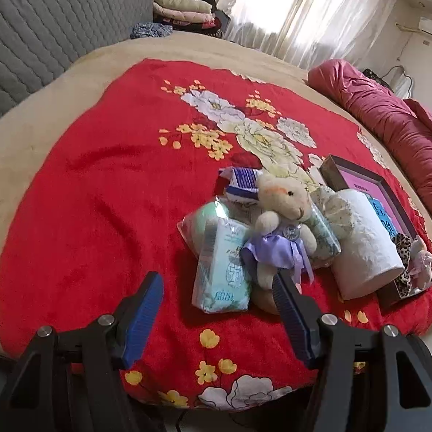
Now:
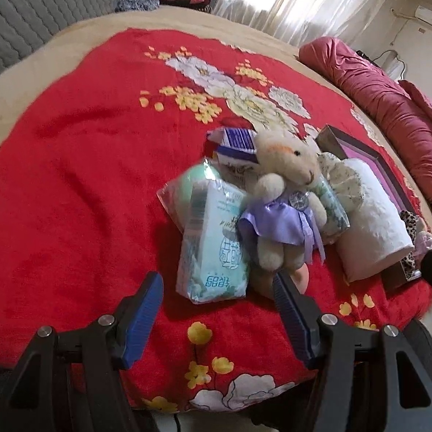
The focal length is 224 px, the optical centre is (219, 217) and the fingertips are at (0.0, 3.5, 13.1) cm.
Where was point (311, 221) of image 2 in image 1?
[301, 249]
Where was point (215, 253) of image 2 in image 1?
[222, 274]
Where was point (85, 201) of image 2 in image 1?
[116, 229]
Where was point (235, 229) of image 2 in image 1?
[239, 256]
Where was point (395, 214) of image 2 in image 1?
[386, 238]
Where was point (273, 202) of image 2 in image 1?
[270, 234]
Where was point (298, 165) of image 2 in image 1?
[290, 204]
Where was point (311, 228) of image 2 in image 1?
[301, 255]
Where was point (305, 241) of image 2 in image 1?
[295, 266]
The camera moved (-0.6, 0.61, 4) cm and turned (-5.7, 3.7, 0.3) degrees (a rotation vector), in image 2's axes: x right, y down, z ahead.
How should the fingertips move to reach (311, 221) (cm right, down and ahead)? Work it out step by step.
In image 1: (301, 249)
Lens distortion: small
With the camera's turn undone = (301, 249) rotated by (5.7, -3.7, -0.3) degrees = (284, 226)
Parallax in x = 284 − 311 = -27 px
Pixels from centre = 284 − 219 = 65 px
Depth = (focal length × move right − pixels from centre × move ahead) ÷ parallax = (224 × (-0.6) − 65 × 4) ÷ (-27) = (-134.4 − 260) ÷ (-27) = -394.4 ÷ (-27) = 14.6 cm
Right of the camera ≈ 6.3 cm
Down from the camera ≈ 0.3 cm
Offset = (right, down, depth) − fingertips = (6.3, 0.3, 14.6) − (0.0, 3.5, 13.1) = (6.3, -3.2, 1.5) cm
Between the fingers? no
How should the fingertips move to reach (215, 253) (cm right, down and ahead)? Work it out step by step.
In image 1: (222, 274)
Lens distortion: small
With the camera's turn undone = (222, 274) rotated by (5.7, -3.7, -0.3) degrees = (208, 251)
Parallax in x = 208 − 215 = -7 px, too small to triangulate
Depth ≈ 13.2 cm
Right of the camera = (x − centre x) × depth ÷ focal length = (215 − 219) × 13.2 ÷ 224 = -0.2 cm
Down from the camera = (y − centre y) × depth ÷ focal length = (253 − 217) × 13.2 ÷ 224 = 2.1 cm
Offset = (right, down, depth) − fingertips = (-0.2, 2.1, 13.2) − (0.0, 3.5, 13.1) = (-0.2, -1.4, 0.1) cm
Between the fingers? maybe
